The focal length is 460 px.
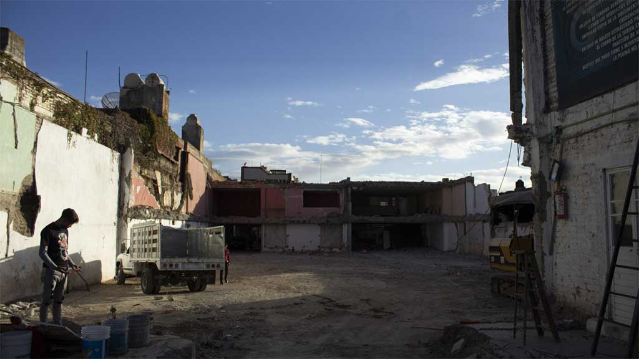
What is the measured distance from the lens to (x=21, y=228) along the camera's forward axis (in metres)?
11.4

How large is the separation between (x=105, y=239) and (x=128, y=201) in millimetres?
2073

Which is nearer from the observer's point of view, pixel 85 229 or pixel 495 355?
pixel 495 355

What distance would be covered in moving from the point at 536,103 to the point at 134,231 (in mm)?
12698

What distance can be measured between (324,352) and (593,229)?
535cm

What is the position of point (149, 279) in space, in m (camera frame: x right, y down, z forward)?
(-5.00, 2.94, 13.45)

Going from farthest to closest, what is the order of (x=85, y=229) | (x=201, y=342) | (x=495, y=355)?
(x=85, y=229) → (x=201, y=342) → (x=495, y=355)

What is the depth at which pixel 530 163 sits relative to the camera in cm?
1062

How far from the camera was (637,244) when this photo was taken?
7.12 metres

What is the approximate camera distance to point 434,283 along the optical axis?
16.9 m

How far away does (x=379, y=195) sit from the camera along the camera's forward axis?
45156mm

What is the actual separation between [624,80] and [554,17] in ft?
9.14

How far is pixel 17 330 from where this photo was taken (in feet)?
19.2

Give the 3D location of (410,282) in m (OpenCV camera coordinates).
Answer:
(3.40, 3.87, 17.16)

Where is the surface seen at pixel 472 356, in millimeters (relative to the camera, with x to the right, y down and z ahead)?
(2254, 2623, 6762)

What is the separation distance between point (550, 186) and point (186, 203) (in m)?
23.1

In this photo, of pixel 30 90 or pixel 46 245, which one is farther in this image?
pixel 30 90

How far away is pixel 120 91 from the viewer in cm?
2822

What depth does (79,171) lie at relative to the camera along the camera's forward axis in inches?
562

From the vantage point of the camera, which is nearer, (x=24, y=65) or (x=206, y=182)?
(x=24, y=65)

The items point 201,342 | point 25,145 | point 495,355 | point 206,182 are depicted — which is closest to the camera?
point 495,355

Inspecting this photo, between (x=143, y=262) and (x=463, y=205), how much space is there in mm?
26181

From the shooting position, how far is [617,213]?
7812 mm
